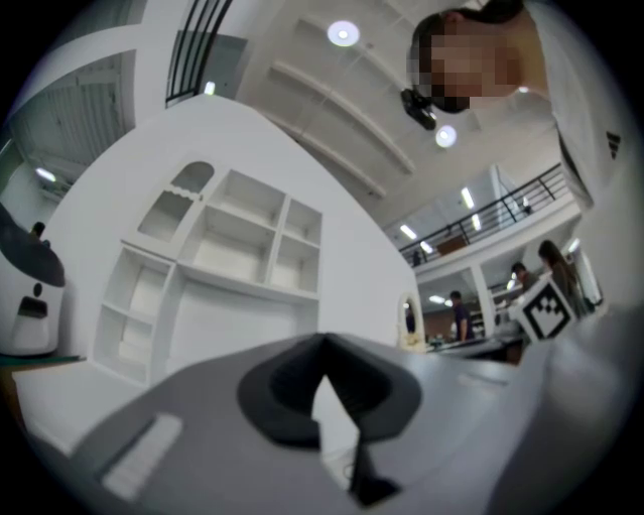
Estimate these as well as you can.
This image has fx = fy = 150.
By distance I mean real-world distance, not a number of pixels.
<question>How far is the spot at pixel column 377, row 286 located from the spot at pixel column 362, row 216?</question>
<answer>I get 93.1 centimeters.</answer>
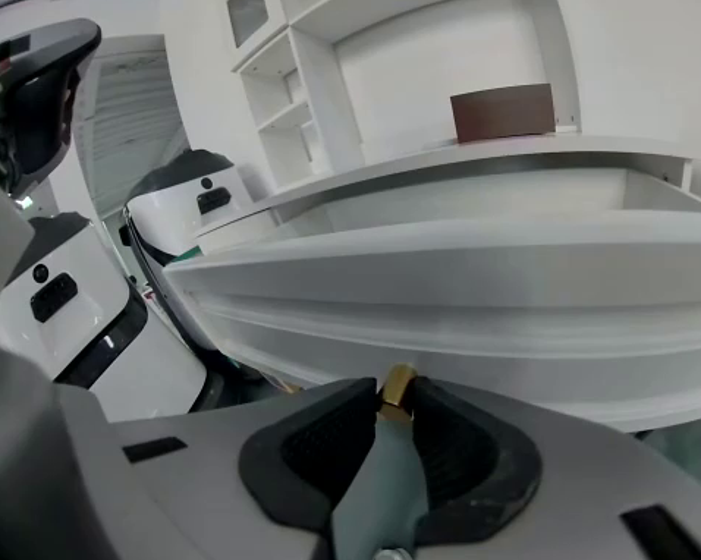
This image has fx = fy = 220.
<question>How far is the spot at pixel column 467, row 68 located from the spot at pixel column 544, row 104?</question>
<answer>I get 41.2 centimeters.</answer>
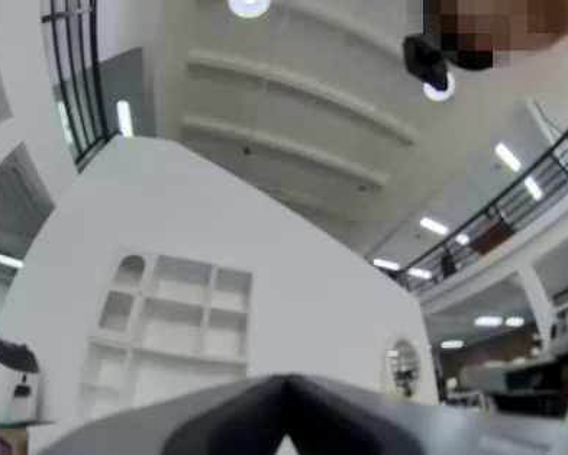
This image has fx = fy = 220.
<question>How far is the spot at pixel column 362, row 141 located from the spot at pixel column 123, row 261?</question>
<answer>I get 561.2 centimeters.</answer>
